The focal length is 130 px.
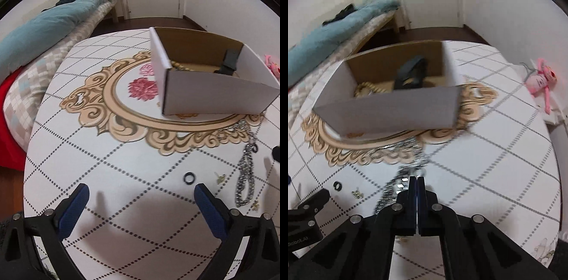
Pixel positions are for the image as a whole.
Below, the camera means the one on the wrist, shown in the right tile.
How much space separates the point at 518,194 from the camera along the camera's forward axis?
0.12 meters

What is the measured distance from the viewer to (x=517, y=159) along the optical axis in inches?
5.51

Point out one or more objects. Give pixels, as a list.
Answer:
- pink plush toy [543, 76]
- blurred silver chain [404, 172]

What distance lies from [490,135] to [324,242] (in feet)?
0.61

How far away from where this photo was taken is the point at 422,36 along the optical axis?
136.3 cm

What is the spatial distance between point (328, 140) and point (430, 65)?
8.38 inches

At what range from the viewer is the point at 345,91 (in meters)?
0.18

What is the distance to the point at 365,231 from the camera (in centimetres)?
5.4

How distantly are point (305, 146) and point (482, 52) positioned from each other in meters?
0.44

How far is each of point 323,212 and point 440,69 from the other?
0.960 ft

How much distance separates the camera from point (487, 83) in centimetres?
20.4

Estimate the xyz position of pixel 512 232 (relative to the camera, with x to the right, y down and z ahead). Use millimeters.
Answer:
(99, 101, 100)

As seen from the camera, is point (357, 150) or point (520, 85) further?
point (520, 85)

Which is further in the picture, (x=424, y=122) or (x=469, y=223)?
(x=424, y=122)

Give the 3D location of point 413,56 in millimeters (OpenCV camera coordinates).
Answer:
(-22, -143, 195)

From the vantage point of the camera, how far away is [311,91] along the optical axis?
0.25m

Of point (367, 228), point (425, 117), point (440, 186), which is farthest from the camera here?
point (425, 117)

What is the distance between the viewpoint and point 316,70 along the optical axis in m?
0.31
